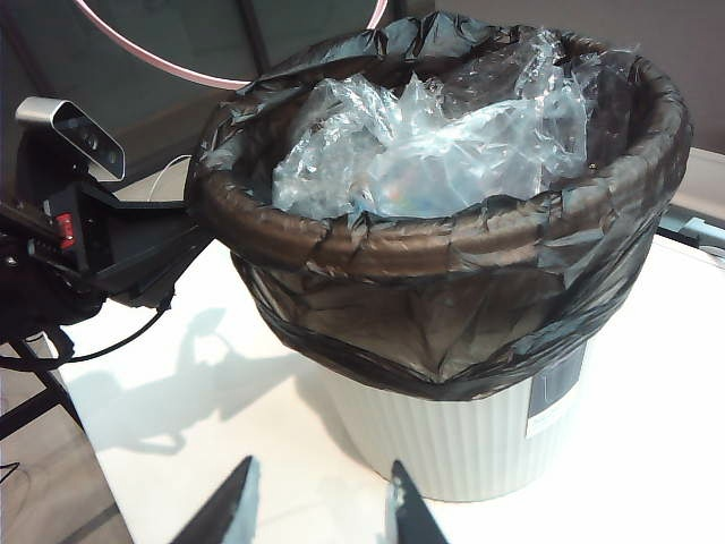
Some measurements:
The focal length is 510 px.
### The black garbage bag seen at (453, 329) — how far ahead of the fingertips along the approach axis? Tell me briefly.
10.7 cm.

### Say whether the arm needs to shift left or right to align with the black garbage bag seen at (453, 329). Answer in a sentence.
The answer is right.

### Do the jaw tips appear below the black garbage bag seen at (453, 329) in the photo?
Yes.

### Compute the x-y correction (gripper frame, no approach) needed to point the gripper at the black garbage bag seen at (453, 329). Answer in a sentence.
The gripper should go 4.2 cm right and 5.0 cm down.

